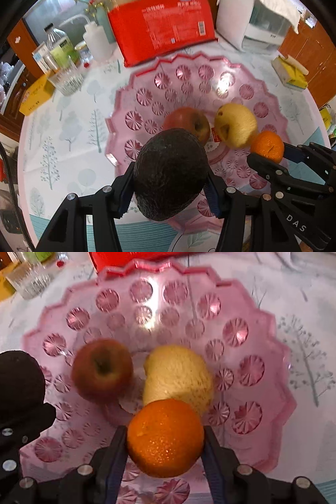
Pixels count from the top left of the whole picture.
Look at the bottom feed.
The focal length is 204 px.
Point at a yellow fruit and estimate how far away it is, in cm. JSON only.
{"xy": [180, 379], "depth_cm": 15.0}
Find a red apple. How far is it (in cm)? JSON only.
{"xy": [102, 370], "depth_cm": 18.0}
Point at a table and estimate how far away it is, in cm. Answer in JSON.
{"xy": [330, 388], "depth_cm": 18.8}
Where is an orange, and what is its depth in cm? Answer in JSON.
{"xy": [166, 438], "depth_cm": 9.6}
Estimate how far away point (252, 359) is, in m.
0.171
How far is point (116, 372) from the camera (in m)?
0.183
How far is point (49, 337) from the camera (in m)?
0.213
